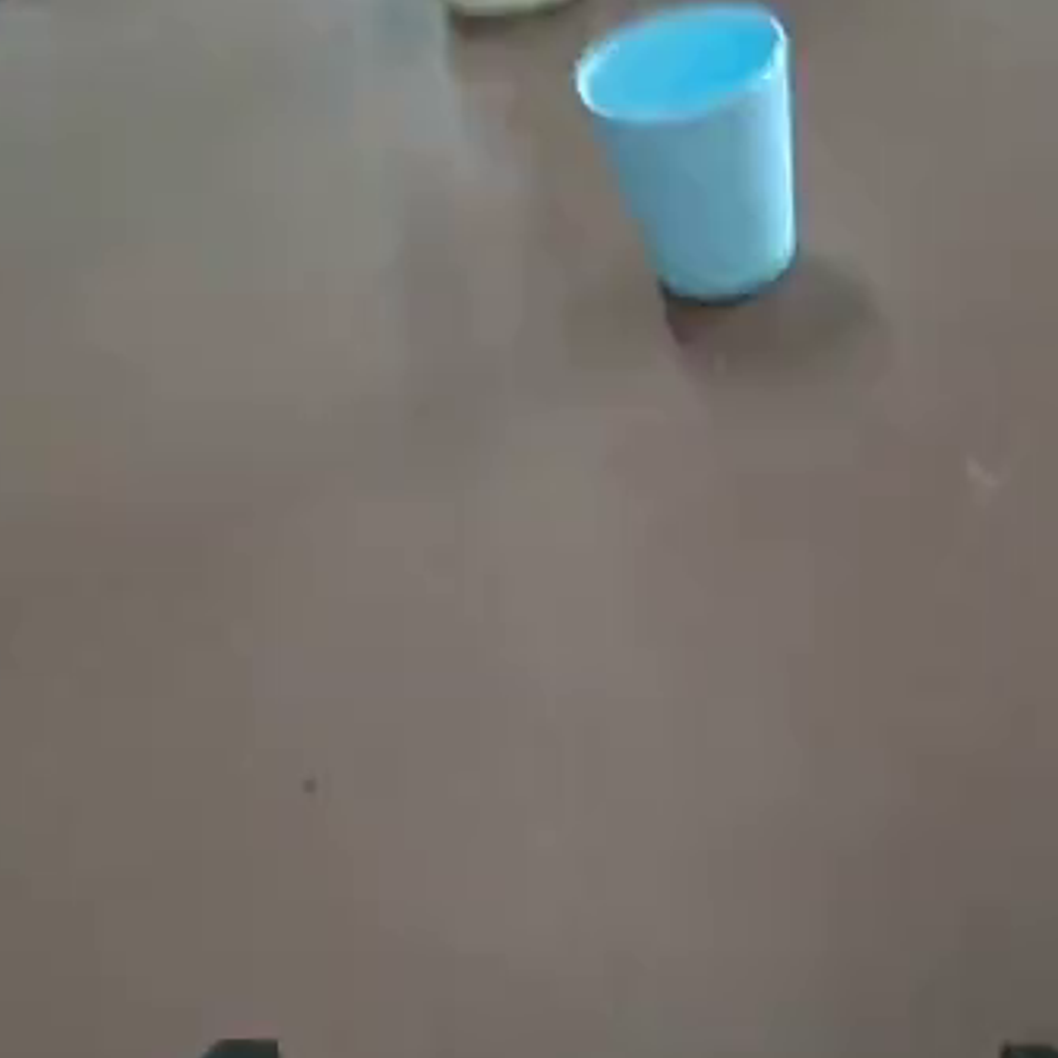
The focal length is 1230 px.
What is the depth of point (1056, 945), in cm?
28.4
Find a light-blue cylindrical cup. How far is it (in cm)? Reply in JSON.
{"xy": [696, 187], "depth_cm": 44.1}
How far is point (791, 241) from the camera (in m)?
0.484
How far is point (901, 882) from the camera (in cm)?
30.1
